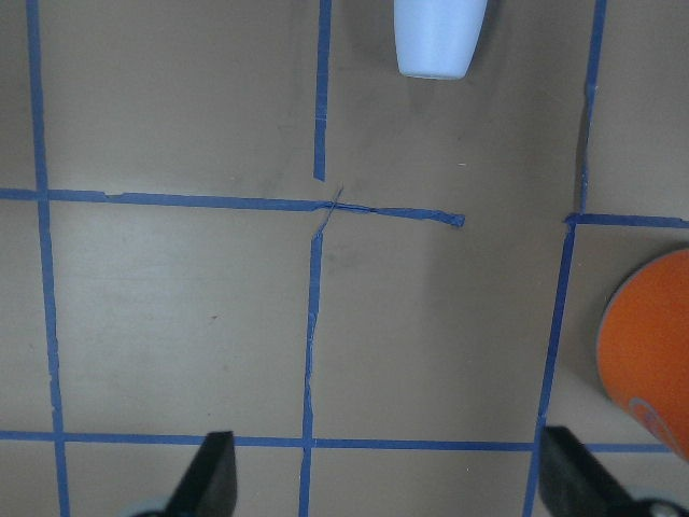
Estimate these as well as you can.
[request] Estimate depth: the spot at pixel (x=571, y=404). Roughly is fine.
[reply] 51 cm.
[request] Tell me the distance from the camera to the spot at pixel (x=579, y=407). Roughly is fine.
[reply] 51 cm.
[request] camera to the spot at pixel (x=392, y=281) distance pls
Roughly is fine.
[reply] 47 cm.
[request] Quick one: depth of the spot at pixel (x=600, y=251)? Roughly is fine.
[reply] 47 cm.
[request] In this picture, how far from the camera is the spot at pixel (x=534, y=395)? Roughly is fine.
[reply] 50 cm.
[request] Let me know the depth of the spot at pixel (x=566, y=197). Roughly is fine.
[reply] 46 cm.
